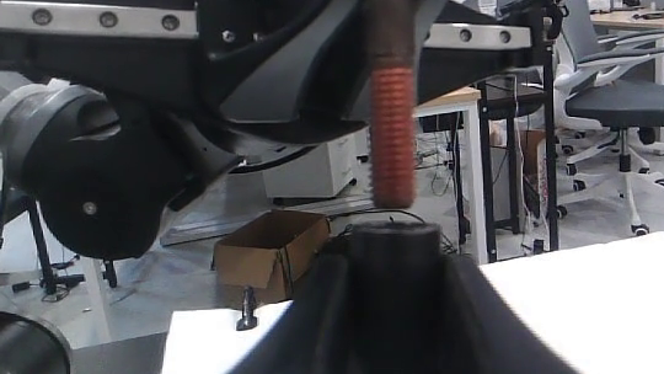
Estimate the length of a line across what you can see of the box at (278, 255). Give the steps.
True size ≈ 34.4 cm
Opposite edges: (215, 266), (320, 249)
Size in pixels = √((320 - 215)² + (266 - 249)²) = 106 px
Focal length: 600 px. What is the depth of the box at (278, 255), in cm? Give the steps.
Depth = focal length · true size / size in pixels = 600 · 34.4 / 106 = 194.7 cm
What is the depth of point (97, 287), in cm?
164.8
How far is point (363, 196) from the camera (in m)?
3.001
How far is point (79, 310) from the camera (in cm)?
213.8
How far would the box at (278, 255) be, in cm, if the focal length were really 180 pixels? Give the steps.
Depth = focal length · true size / size in pixels = 180 · 34.4 / 106 = 58.4 cm
